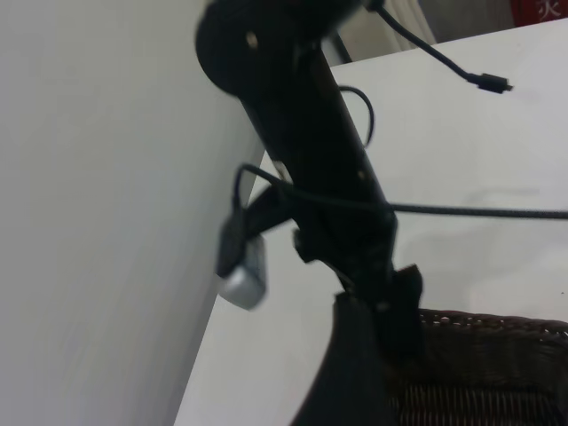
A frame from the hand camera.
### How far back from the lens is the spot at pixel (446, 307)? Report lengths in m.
About 0.620 m

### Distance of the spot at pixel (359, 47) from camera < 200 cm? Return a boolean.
True

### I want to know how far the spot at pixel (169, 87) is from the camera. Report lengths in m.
About 0.811 m

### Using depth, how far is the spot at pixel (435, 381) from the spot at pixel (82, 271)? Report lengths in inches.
About 17.4 in

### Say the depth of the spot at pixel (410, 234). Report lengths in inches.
About 26.9 in

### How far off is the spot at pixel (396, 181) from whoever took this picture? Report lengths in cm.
About 73.0 cm

